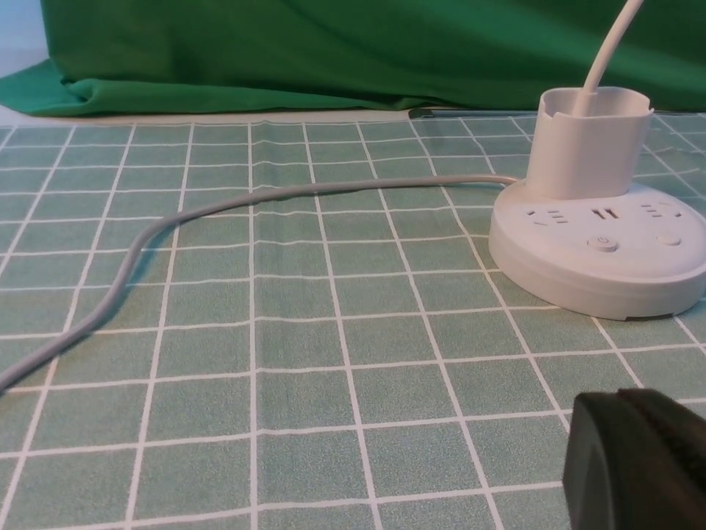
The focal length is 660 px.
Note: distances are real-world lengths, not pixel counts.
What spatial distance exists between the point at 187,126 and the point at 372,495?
38.8 centimetres

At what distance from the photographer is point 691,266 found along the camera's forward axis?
0.366 meters

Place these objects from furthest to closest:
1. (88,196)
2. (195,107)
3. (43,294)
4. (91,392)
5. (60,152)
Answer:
(195,107)
(60,152)
(88,196)
(43,294)
(91,392)

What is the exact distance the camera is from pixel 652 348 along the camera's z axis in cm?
35.3

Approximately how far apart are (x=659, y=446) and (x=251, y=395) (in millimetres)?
245

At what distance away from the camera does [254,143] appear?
544mm

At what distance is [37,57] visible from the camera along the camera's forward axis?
68.8 cm

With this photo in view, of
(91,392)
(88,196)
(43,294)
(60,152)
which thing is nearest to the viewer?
(91,392)

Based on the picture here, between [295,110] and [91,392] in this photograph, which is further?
[295,110]

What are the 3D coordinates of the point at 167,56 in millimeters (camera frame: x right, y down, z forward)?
(-163, -184, 594)

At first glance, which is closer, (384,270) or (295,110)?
(384,270)

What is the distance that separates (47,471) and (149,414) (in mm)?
47

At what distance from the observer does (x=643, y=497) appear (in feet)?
0.290

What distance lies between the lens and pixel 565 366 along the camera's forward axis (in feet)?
1.117

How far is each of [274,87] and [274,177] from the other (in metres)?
0.153

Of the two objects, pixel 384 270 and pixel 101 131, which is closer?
pixel 384 270

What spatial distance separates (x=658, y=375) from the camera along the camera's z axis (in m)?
0.337

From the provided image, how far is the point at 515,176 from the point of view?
0.511 m

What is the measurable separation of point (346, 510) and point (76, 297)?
0.204 m

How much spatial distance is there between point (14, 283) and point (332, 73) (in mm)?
341

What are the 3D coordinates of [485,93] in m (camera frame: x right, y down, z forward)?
(0.123, -0.160, 0.618)

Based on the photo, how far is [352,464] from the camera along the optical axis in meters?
0.289

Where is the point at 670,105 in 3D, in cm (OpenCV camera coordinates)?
(29.7, -14.9, 62.0)
